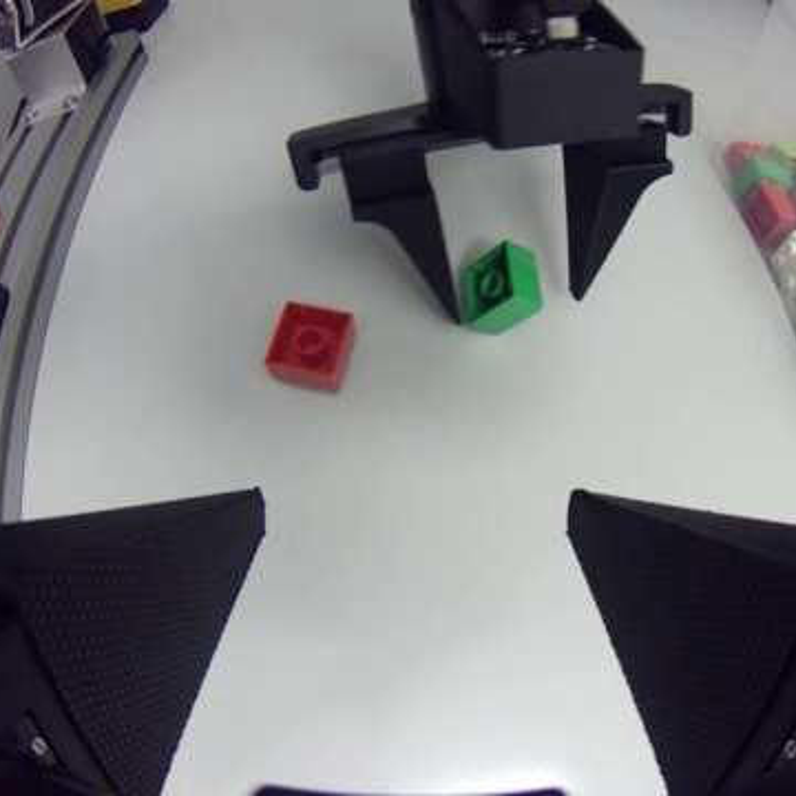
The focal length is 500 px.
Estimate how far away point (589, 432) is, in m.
0.23
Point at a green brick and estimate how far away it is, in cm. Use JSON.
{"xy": [503, 301], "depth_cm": 22.0}
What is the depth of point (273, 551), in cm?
20.0
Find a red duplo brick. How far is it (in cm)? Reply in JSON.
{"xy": [306, 354], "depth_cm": 21.4}
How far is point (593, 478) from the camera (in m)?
0.22
